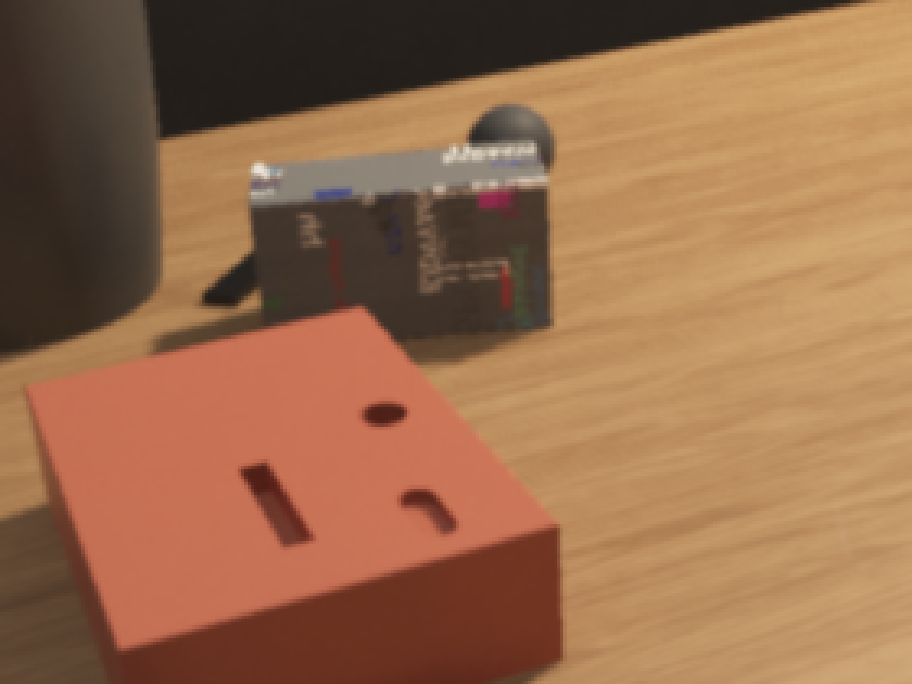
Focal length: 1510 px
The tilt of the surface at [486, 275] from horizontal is 90 deg.
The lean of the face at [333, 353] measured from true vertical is 90 deg.
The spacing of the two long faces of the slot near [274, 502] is 8 mm.
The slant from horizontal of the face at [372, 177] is 1 deg.
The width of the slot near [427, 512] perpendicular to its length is 10 mm.
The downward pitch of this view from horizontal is 27 deg.
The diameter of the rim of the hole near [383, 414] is 14 mm.
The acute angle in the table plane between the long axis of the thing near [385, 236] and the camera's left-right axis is 5 deg.
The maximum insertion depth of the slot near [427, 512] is 4 mm.
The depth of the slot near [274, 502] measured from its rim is 10 mm.
